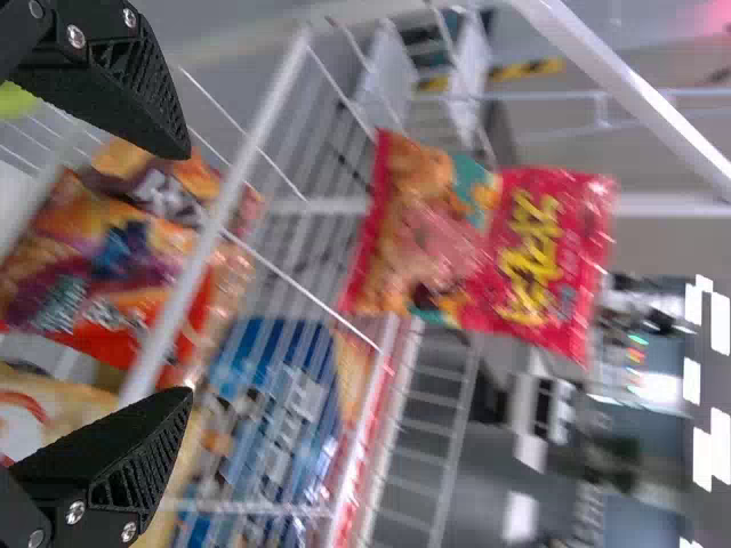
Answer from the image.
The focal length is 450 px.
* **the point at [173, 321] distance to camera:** 24.9 cm
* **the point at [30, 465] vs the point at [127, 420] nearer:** The point at [30, 465]
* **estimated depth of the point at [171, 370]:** 42.8 cm
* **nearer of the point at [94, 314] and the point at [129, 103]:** The point at [129, 103]
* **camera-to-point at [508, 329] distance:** 38.4 cm
